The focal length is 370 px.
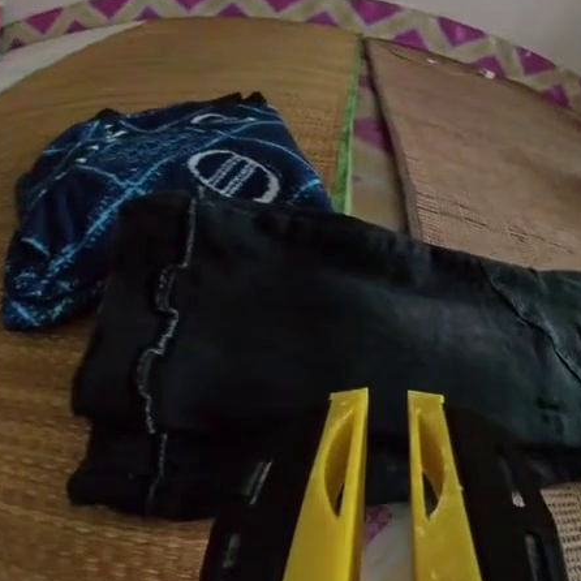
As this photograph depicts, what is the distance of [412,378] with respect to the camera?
0.768ft

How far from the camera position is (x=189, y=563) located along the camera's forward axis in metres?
0.154

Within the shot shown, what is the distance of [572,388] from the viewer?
0.247 meters

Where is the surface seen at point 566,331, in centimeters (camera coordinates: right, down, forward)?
(27.0, 2.8, 29.6)

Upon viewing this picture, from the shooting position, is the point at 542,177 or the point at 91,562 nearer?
the point at 91,562

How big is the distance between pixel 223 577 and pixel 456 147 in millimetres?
705

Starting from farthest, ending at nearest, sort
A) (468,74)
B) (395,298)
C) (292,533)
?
(468,74) → (395,298) → (292,533)

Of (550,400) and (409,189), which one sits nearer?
(550,400)

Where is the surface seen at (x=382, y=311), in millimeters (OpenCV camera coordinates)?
(67, 15, 266)

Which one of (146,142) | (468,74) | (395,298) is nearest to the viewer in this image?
(395,298)

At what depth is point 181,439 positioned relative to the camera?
0.643ft

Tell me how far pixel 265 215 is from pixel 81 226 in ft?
0.513

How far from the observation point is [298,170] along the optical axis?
13.47 inches

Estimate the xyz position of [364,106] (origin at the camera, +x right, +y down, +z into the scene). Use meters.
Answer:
(0.127, -0.381, 0.716)

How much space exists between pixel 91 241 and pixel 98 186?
5.4 cm

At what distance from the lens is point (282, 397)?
216 mm

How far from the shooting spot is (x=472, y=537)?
56 millimetres

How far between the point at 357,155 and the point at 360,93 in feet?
1.188

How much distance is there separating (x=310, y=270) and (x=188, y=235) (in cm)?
9.0

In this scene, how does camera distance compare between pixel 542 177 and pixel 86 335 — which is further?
pixel 542 177

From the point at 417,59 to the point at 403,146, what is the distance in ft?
3.581

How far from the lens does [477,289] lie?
0.313m

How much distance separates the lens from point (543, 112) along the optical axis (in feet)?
3.881
